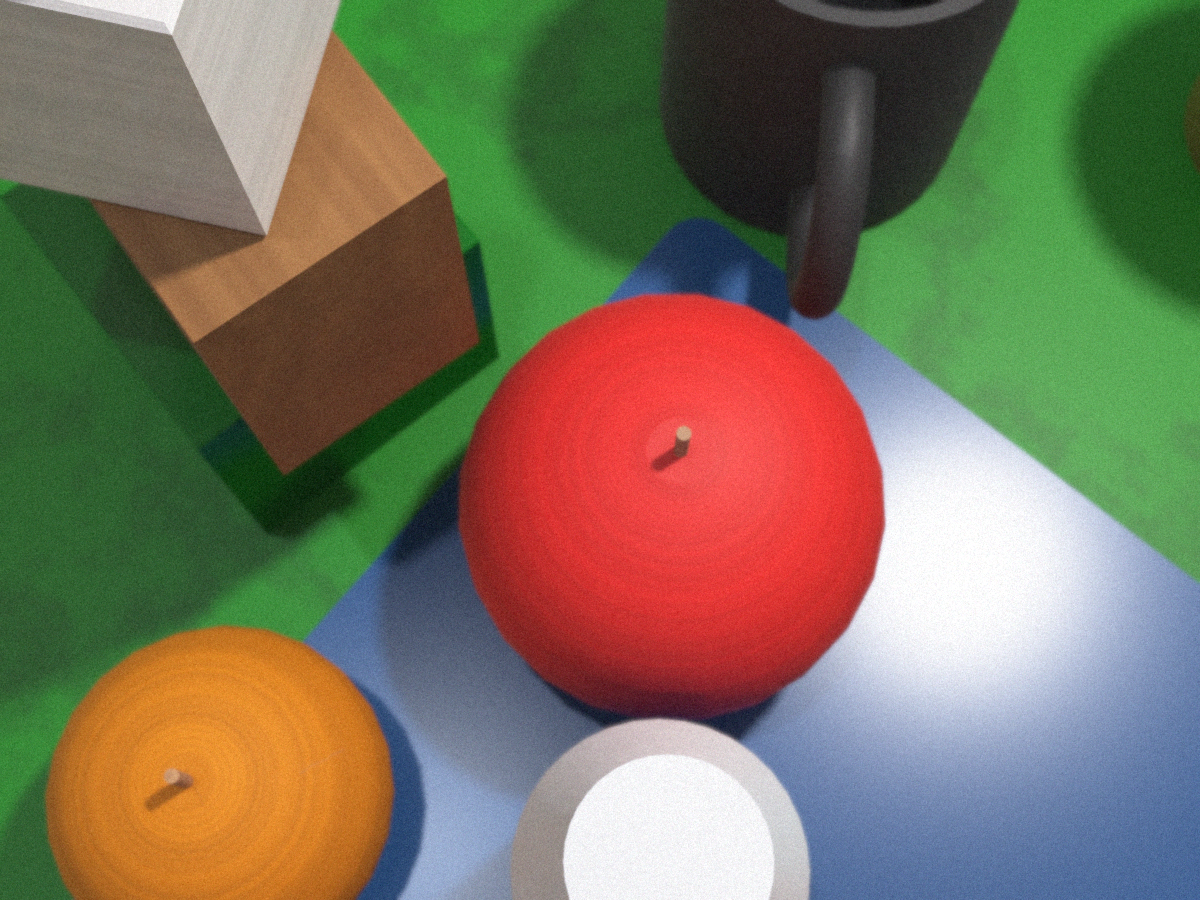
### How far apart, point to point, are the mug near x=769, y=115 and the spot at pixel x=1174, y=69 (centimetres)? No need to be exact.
around 12 cm

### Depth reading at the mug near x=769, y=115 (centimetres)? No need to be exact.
around 32 cm

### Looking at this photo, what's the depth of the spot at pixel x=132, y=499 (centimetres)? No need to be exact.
around 36 cm

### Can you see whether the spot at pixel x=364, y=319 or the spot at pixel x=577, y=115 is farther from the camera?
the spot at pixel x=577, y=115

